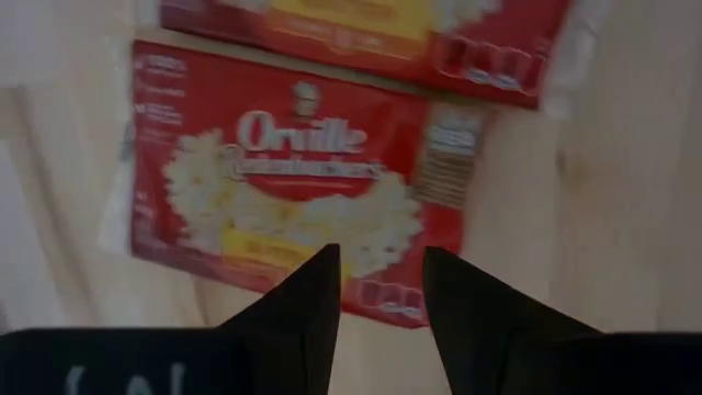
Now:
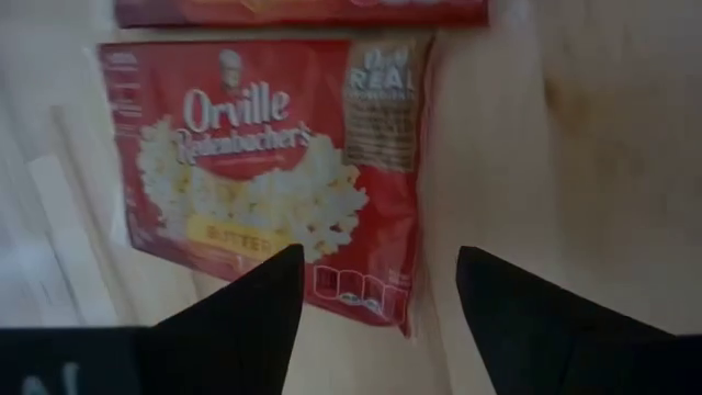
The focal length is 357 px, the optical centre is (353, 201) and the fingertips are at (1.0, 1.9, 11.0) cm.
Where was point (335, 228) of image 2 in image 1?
[388, 250]
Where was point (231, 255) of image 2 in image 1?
[271, 268]
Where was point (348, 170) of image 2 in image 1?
[411, 204]
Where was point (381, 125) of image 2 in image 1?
[448, 173]
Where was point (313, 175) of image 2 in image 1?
[378, 204]
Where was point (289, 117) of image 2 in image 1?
[362, 153]
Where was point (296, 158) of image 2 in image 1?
[363, 188]
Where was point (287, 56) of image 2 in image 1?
[370, 101]
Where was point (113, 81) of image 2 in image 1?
[147, 83]
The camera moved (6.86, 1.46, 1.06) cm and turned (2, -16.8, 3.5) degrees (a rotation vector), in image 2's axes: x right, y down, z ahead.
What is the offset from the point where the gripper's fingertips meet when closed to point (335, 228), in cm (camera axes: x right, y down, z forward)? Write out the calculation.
Same point in image 1: (388, 250)
Lens distortion: small
Without the rotation = (388, 250) rotated by (-2, 16.8, -3.5) degrees = (504, 261)
Disparity in x = 504 - 335 = 169 px
Pixels from centre = 504 - 353 = 151 px
Depth = (focal length * move right - pixels from centre * move ahead) / disparity = (357 * 6.86 - 151 * 1.06) / 169 = (2449.02 - 160.06) / 169 = 2288.96 / 169 = 13.5 cm
Right of the camera = (x - centre x) * depth / focal length = (335 - 353) * 13.5 / 357 = -0.7 cm
Down from the camera = (y - centre y) * depth / focal length = (228 - 201) * 13.5 / 357 = 1.0 cm
Offset = (right, down, depth) - fingertips = (-0.7, 1.0, 13.5) - (1.0, 1.9, 11.0) = (-1.7, -0.9, 2.5) cm
Would the fingertips close on that exact spot? no
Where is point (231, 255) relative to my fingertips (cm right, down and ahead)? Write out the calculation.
Same point in image 1: (271, 268)
Lens distortion: small
Without the rotation = (271, 268) rotated by (-2, 16.8, -3.5) degrees = (381, 281)
Disparity in x = 381 - 231 = 150 px
Pixels from centre = 381 - 353 = 28 px
Depth = (focal length * move right - pixels from centre * move ahead) / disparity = (357 * 6.86 - 28 * 1.06) / 150 = (2449.02 - 29.68) / 150 = 2419.34 / 150 = 16.1 cm
Right of the camera = (x - centre x) * depth / focal length = (231 - 353) * 16.1 / 357 = -5.5 cm
Down from the camera = (y - centre y) * depth / focal length = (255 - 201) * 16.1 / 357 = 2.4 cm
Offset = (right, down, depth) - fingertips = (-5.5, 2.4, 16.1) - (1.0, 1.9, 11.0) = (-6.5, 0.5, 5.1) cm
Would the fingertips close on that exact spot? no
